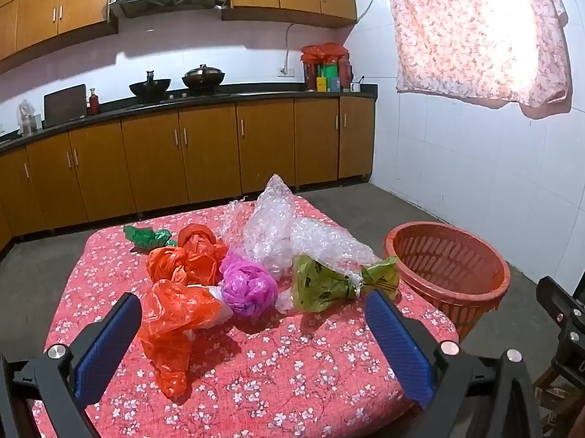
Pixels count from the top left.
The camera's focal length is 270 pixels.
Which way should the camera pan to bring the basket seen at (446, 264) to the centre of the view, right or left?

Right

If the left and right halves of the photo were swapped, would the part of the basket seen at (446, 264) end up in the right half?

No

